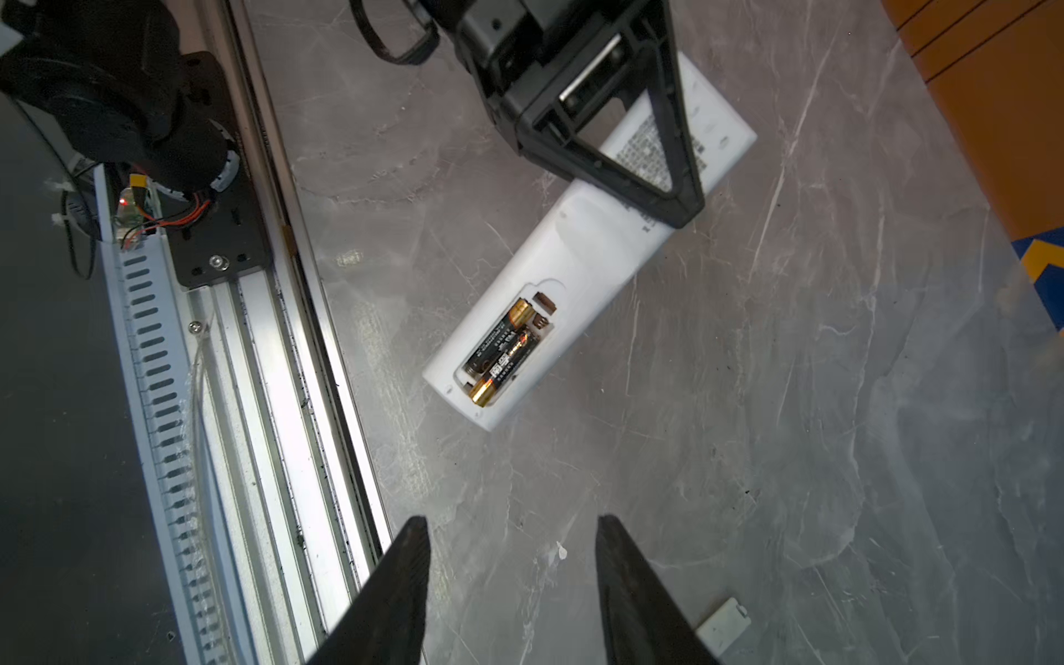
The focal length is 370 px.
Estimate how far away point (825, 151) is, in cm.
40.7
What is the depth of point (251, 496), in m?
0.287
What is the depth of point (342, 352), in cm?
31.4
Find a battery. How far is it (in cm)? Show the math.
Position in the image: (526, 340)
Opposite edges: (475, 403), (531, 333)
Size in pixels = √((531 − 475)² + (403 − 333)²) = 90 px
True size ≈ 4.4 cm
Distance = focal length × true size / size in pixels = 370 × 4.4 / 90 = 18.1 cm
